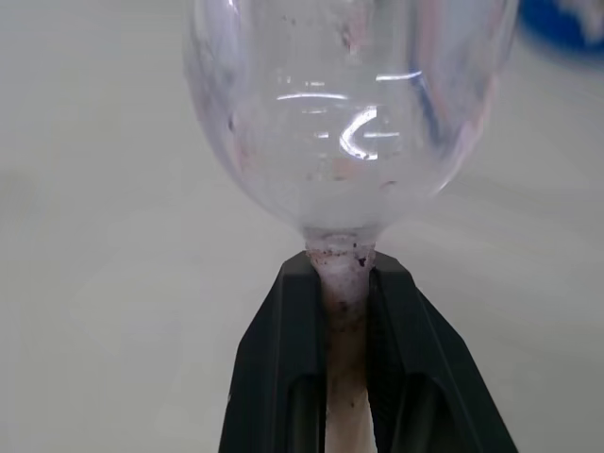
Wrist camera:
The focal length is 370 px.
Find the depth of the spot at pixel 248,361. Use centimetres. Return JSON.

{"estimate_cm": 6.3}

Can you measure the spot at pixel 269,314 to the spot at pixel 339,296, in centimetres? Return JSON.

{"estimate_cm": 1.5}

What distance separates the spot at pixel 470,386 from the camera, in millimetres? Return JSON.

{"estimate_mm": 60}

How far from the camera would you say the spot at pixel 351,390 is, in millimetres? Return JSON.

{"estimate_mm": 79}

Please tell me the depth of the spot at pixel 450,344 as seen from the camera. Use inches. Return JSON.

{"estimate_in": 2.5}

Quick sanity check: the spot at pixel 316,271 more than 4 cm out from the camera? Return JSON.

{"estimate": true}

